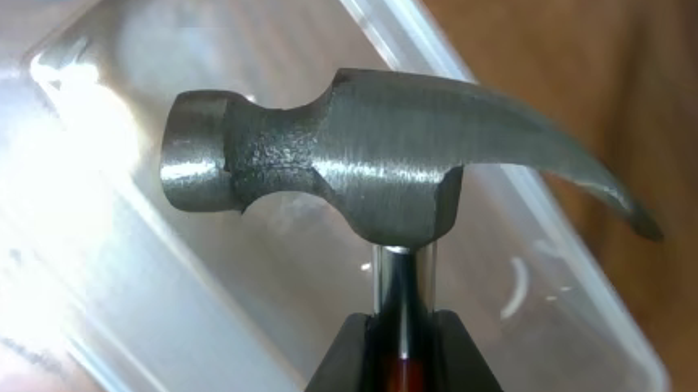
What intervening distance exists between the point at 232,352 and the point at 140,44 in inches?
7.29

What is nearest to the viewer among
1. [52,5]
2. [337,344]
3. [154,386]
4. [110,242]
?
[337,344]

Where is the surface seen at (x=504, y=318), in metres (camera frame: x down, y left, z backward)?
(0.076, -0.097, -0.325)

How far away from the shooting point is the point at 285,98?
11.53 inches

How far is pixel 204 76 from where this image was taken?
290 millimetres

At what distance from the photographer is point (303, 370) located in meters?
0.333

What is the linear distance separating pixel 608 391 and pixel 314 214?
0.175m

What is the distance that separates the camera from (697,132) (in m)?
0.297

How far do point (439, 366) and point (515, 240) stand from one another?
25.5cm

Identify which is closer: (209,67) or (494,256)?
(209,67)

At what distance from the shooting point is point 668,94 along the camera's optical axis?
291 millimetres

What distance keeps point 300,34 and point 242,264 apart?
5.37 inches

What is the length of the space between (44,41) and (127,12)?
46mm

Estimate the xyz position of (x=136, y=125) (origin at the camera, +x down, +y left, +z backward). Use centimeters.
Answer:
(-3.9, 11.6, -29.6)

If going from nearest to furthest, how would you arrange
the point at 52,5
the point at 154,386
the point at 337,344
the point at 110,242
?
the point at 337,344 → the point at 52,5 → the point at 110,242 → the point at 154,386

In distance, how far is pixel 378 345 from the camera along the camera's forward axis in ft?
0.276

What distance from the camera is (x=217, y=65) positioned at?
289 millimetres

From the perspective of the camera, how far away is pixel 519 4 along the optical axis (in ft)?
0.917

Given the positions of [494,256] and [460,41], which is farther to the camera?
[494,256]

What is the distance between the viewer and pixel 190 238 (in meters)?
0.312

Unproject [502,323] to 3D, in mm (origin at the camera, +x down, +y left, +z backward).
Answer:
(79, -97, -326)

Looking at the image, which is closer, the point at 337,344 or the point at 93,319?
the point at 337,344

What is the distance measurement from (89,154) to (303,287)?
0.462ft
